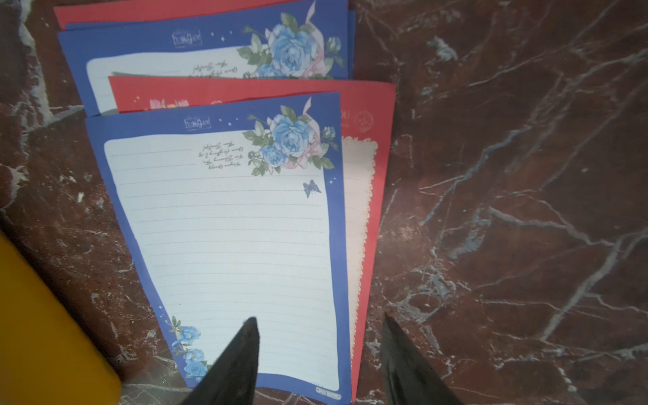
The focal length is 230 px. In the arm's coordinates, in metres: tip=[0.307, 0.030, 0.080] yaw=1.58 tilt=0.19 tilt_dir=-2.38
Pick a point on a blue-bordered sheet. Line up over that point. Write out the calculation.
Blue-bordered sheet: at (223, 178)
Where the gripper would land: (332, 247)
Offset right in the picture ≈ -0.074 m
Offset up in the picture ≈ 0.042 m
Picture right, in the arm's axes = (cos(yaw), sin(yaw)) = (cos(1.58), sin(1.58)) = (-0.009, 1.000)
Picture up, in the arm's axes = (-sin(yaw), cos(yaw)) = (-1.000, -0.009)
Move = offset right × picture right + offset up × picture up = -0.074 × (-0.009, 1.000) + 0.042 × (-1.000, -0.009) = (-0.041, -0.074) m
Goal = tip + move = (0.307, 0.030) + (-0.041, -0.074) = (0.266, -0.044) m
Length of the move = √((-0.041)² + (-0.074)²) = 0.085 m
Lined up before the move (within 0.02 m)? 0.085 ≥ 0.02, so no
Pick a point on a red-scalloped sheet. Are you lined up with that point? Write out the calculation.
Red-scalloped sheet: at (365, 97)
Where the gripper would land: (332, 247)
Offset right in the picture ≈ 0.016 m
Offset up in the picture ≈ 0.087 m
Picture right, in the arm's axes = (cos(yaw), sin(yaw)) = (cos(1.58), sin(1.58)) = (-0.009, 1.000)
Picture up, in the arm's axes = (-sin(yaw), cos(yaw)) = (-1.000, -0.009)
Move = offset right × picture right + offset up × picture up = 0.016 × (-0.009, 1.000) + 0.087 × (-1.000, -0.009) = (-0.087, 0.015) m
Goal = tip + move = (0.307, 0.030) + (-0.087, 0.015) = (0.220, 0.045) m
Length of the move = √((-0.087)² + 0.015²) = 0.088 m
Lined up (within 0.02 m)? 0.088 ≥ 0.02, so no
